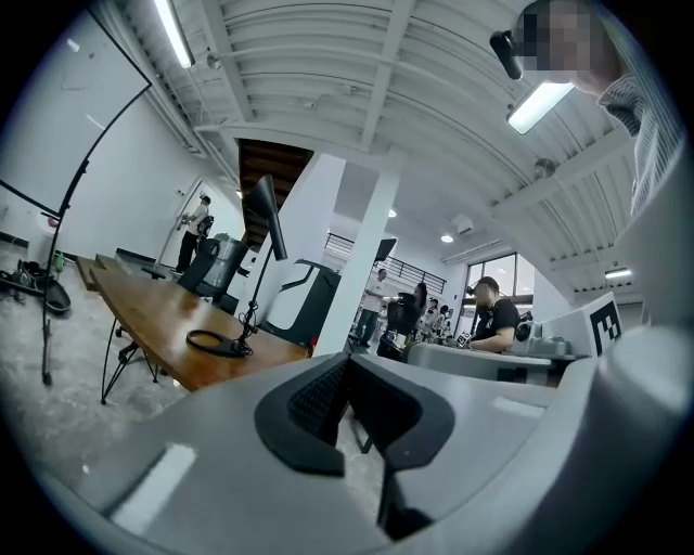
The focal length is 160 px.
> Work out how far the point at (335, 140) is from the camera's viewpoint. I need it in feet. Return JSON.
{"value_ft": 5.2}
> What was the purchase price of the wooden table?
The photo cannot tell.
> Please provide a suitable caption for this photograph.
A fisheye view captures a bright indoor workspace with several people in it.
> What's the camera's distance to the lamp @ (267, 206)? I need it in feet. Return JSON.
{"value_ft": 1.7}
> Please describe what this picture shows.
The picture shows a wide-angle view of a white-ceilinged workspace with a wooden table, a black desk lamp, office chairs and several people, with dark gripper fingers in the foreground.
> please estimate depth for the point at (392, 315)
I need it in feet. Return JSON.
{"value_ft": 7.4}
